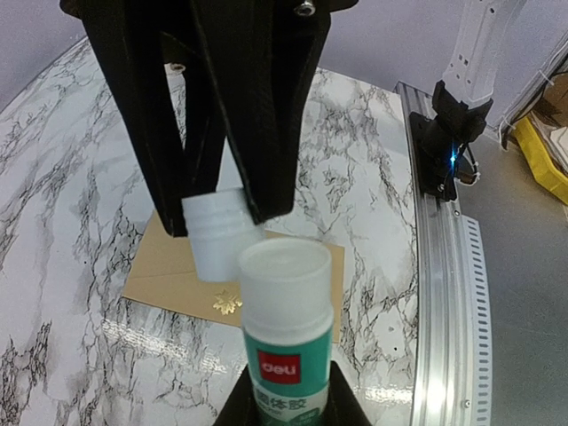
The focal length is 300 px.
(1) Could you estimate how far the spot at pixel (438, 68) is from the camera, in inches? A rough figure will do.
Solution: 21
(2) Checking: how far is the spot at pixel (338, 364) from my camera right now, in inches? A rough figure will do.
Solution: 11
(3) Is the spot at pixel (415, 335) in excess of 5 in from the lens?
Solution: yes
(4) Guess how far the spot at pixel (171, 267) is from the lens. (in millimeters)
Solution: 283
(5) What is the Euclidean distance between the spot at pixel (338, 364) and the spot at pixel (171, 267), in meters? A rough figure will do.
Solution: 0.19
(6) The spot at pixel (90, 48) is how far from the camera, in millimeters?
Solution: 456
